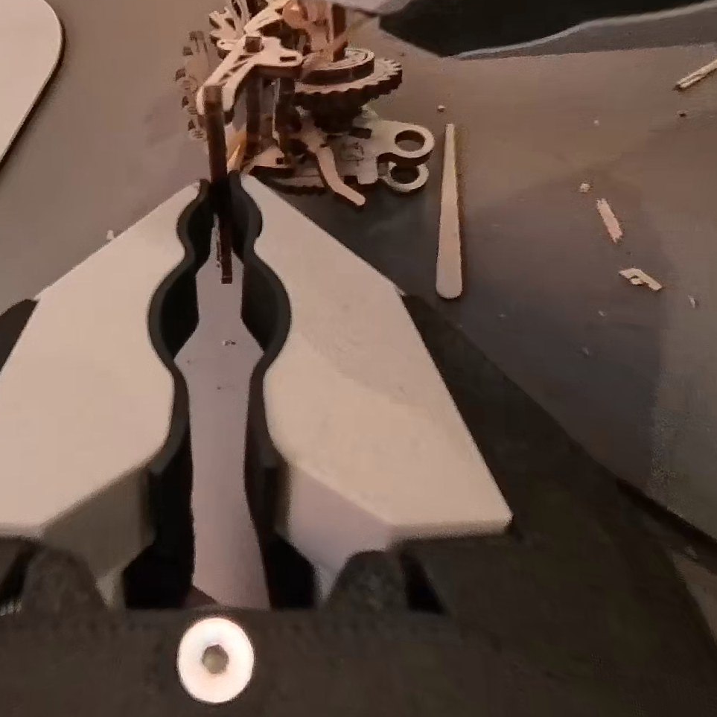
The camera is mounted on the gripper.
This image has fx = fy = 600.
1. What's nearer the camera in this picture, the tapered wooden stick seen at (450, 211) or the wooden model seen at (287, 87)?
That's the wooden model.
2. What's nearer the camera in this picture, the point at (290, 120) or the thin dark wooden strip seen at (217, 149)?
That's the thin dark wooden strip seen at (217, 149).
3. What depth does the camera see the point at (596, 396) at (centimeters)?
Depth: 17.3 centimeters.
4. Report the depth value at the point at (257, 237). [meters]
0.107 meters.
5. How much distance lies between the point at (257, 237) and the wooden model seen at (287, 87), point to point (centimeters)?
My estimate is 5.1 centimeters.
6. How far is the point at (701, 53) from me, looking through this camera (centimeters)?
It's 18.3 centimeters away.
